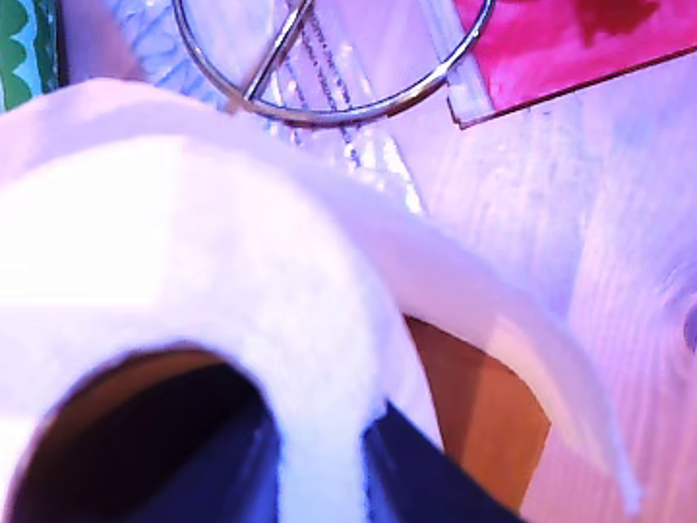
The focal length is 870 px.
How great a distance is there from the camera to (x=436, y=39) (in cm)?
34.8

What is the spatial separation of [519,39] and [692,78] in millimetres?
64

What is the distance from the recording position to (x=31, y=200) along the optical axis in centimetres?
12.2

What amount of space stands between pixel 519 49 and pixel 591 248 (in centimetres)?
8.2

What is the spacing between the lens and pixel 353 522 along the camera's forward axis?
11.6cm

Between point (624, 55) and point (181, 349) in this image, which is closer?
point (181, 349)

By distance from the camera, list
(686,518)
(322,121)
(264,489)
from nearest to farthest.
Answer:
(264,489) → (686,518) → (322,121)

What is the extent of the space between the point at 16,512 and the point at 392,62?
0.866 ft

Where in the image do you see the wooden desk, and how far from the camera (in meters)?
(663, 334), 0.319 meters

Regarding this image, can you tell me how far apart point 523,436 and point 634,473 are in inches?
1.49

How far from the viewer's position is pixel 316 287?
0.120 metres

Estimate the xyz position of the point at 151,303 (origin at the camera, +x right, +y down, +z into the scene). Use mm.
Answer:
(-27, 6, 120)

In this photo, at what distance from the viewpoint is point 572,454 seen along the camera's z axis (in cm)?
31.4

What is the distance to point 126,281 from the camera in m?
0.120

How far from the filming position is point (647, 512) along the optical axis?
0.308 metres

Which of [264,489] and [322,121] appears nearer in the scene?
[264,489]

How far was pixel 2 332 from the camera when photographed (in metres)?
0.119

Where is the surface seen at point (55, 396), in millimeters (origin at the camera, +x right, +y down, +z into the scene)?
(-40, 18, 118)
